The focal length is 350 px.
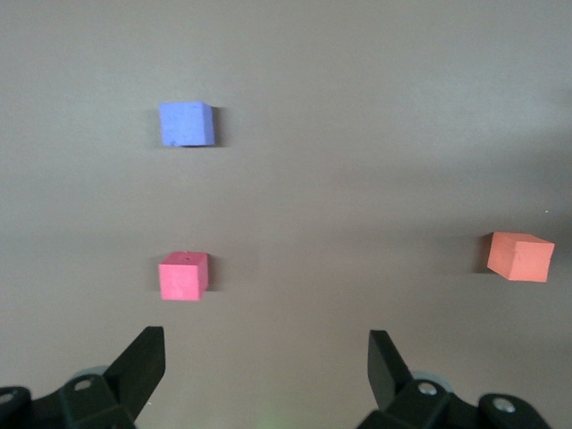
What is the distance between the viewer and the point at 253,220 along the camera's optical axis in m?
0.572

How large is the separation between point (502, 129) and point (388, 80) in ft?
0.641

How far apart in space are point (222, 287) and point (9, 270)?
0.373 metres

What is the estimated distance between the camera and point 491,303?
598mm

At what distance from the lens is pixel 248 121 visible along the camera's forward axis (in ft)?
1.766

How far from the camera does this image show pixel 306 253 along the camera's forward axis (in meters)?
0.583

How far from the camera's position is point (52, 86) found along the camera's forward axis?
529mm

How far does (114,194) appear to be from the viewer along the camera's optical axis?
1.856ft

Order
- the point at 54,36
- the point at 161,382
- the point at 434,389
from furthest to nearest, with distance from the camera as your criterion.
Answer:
1. the point at 161,382
2. the point at 54,36
3. the point at 434,389

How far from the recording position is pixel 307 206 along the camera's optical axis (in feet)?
1.856

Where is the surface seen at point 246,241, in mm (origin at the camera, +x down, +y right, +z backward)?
(39, -71, -580)

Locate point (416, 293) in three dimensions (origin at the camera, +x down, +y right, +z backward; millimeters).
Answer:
(130, 221, -596)

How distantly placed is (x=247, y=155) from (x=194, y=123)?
99 millimetres

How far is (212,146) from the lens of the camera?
547 mm

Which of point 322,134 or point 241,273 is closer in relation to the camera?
point 322,134

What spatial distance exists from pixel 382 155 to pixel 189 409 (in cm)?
58.3

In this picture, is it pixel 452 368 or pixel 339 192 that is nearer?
pixel 339 192

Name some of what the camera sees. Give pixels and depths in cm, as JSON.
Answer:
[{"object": "pinkish-red cube", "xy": [184, 275], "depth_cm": 53.3}, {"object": "purple cube", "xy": [187, 123], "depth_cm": 48.3}, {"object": "orange block", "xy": [520, 256], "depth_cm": 51.8}]
